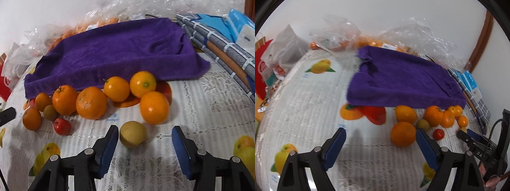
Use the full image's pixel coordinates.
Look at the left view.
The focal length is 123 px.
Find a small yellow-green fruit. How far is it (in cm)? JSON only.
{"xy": [133, 134], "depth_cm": 11.3}
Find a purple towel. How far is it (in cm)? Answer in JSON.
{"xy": [114, 53], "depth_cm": 23.6}
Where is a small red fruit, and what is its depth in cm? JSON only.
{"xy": [62, 126], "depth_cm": 12.4}
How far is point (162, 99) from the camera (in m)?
0.125
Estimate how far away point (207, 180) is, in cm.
4.9
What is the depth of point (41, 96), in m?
0.151
